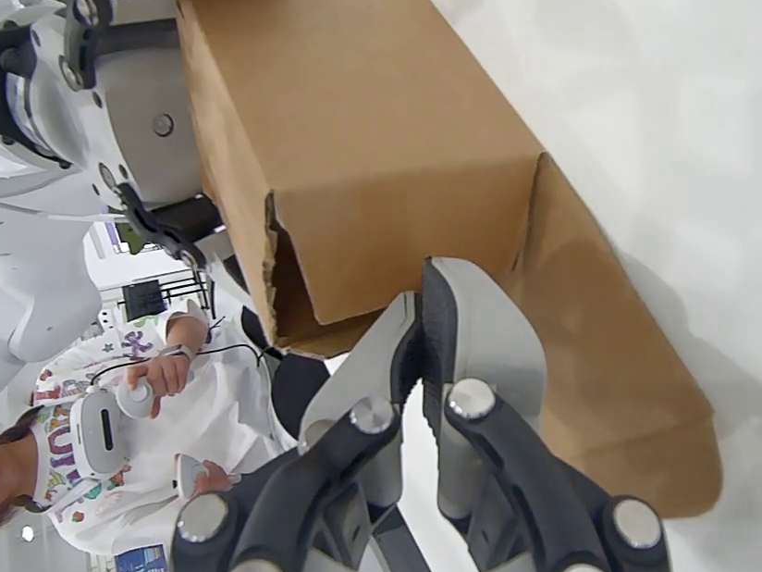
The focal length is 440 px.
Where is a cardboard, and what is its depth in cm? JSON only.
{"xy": [359, 147], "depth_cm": 10.8}
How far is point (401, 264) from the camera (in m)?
0.126
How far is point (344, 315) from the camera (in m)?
0.128
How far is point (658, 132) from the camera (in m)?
0.094
